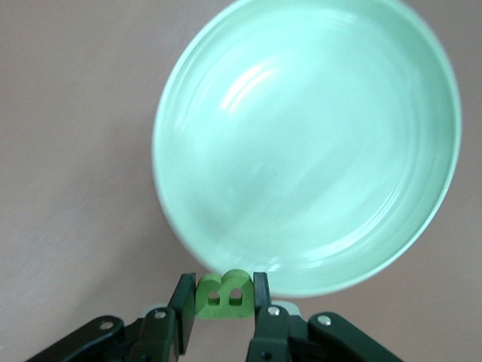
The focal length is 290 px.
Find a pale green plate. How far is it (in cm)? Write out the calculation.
Location: (306, 141)
Edges: (153, 148), (459, 148)
Span in pixels = 459 - 153 = 306 px
True span ≈ 19.6 cm
Distance = focal length * true span / span in pixels = 290 * 19.6 / 306 = 18.6 cm
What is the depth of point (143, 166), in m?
0.198
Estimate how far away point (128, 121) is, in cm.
19.0
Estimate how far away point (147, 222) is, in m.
0.207
